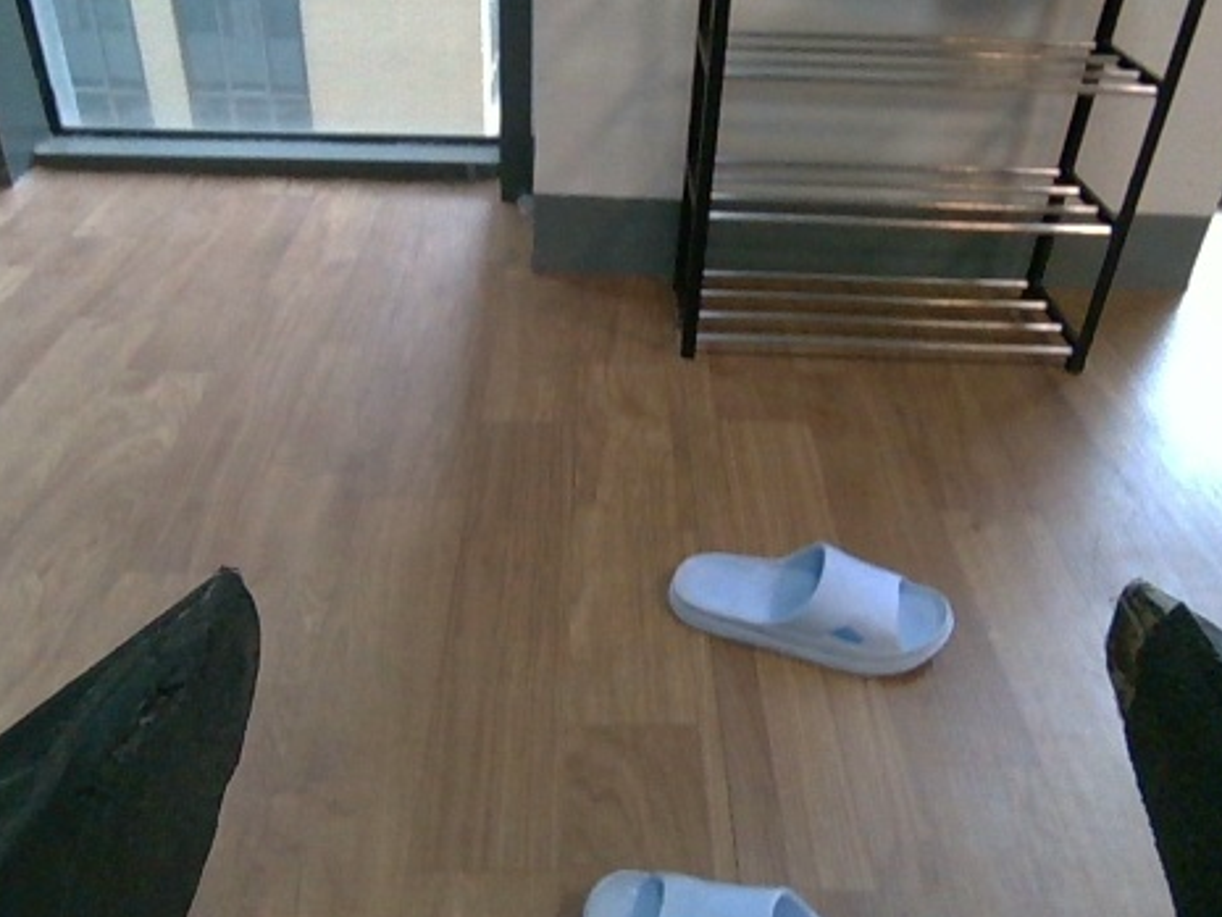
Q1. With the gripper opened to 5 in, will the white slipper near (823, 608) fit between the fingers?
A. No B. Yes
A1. B

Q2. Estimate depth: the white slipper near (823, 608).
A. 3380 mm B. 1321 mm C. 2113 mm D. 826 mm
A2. D

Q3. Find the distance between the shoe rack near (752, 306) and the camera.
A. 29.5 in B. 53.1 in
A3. B

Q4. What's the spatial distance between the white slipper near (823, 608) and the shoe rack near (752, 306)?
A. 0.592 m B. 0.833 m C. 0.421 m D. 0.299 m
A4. A

